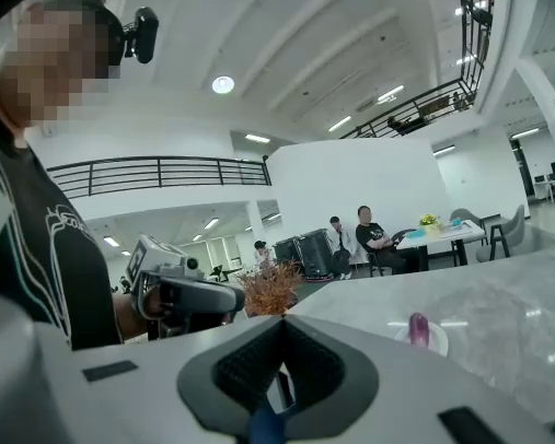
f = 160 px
1. How far off is point (168,111) from whoever took this picture in metres?
3.89 m.
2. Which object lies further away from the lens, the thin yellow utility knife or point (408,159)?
Thin yellow utility knife not found.
3. Quick sanity check: point (399,138) more than 5 m out from the camera?
No.
4. How far is point (230,189) beyond the eggplant seen at (417,329) as seen from the camera in metres?
4.00 m.
